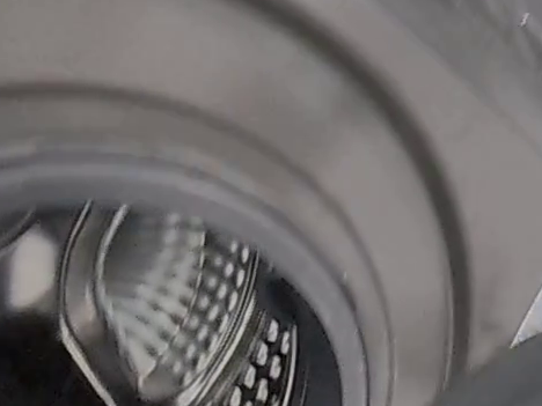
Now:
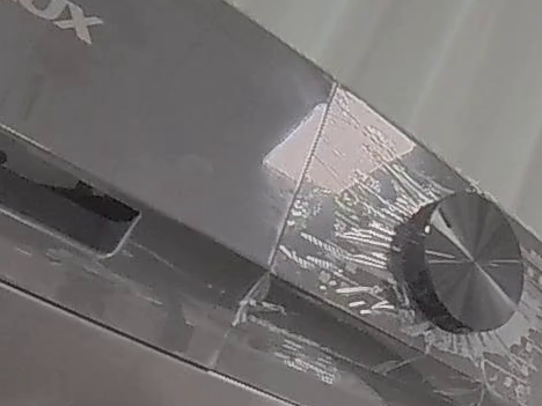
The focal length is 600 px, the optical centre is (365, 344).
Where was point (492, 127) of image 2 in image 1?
out of view
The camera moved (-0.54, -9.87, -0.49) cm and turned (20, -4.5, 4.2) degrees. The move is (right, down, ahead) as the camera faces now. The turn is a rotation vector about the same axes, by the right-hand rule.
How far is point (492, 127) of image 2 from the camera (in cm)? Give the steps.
In image 1: out of view, so can't triangulate
Depth ≈ 93.5 cm
